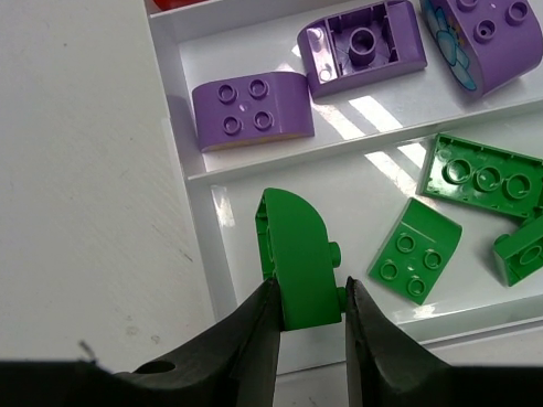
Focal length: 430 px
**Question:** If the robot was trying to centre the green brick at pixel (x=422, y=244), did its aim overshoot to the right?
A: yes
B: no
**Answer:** B

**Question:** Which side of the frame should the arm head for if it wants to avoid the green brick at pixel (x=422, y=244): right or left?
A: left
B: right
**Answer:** A

